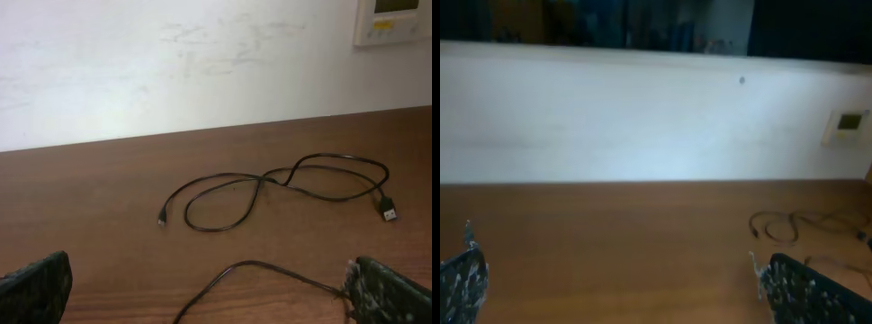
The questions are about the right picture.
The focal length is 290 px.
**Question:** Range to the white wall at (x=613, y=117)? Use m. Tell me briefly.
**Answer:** Looks like 0.833 m.

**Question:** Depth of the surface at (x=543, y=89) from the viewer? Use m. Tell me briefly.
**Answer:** Somewhere near 0.755 m.

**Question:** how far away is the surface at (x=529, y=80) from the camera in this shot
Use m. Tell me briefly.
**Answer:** Somewhere near 0.738 m.

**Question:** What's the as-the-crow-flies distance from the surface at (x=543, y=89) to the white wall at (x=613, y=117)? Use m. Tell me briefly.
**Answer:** About 0.205 m, straight-line.

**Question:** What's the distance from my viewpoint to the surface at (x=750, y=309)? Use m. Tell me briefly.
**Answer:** Estimated at 0.551 m.

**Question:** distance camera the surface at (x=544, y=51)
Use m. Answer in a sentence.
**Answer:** It's roughly 0.719 m from the lens.

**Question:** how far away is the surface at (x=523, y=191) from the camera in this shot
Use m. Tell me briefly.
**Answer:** Estimated at 0.808 m.

